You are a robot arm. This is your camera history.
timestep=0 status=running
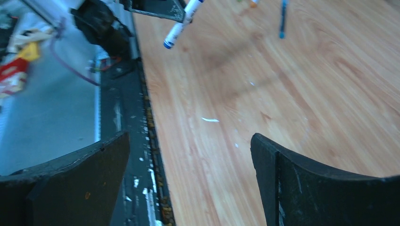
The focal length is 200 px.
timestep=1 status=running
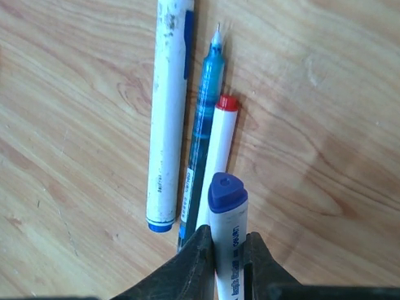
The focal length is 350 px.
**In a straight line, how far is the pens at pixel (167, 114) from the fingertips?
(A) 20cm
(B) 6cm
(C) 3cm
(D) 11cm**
B

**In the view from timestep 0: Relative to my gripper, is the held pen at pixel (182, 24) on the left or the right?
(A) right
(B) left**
B

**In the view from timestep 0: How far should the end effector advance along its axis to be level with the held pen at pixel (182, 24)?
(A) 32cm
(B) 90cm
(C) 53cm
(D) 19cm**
D

